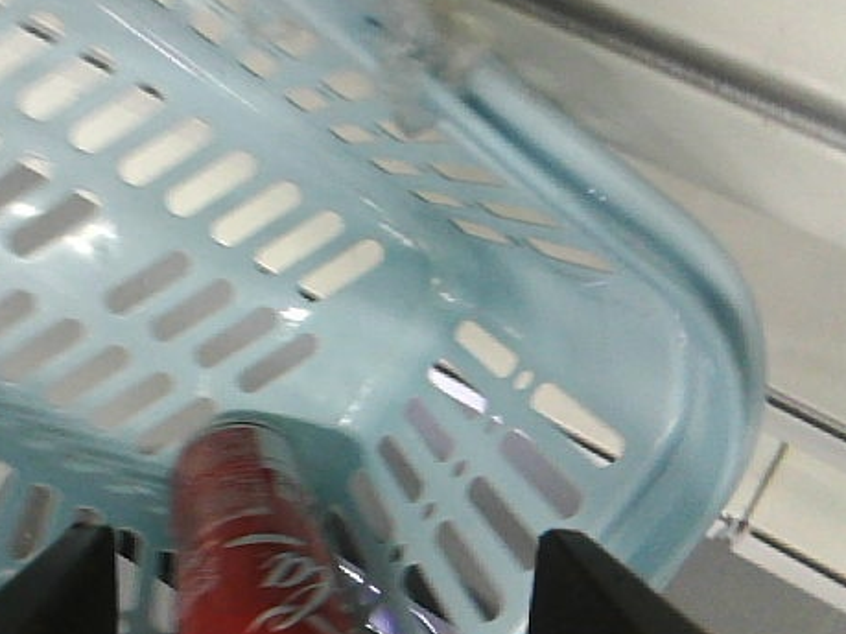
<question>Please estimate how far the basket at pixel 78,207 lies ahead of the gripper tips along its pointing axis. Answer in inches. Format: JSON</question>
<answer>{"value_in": 9.2}</answer>
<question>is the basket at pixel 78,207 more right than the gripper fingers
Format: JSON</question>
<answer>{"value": false}</answer>
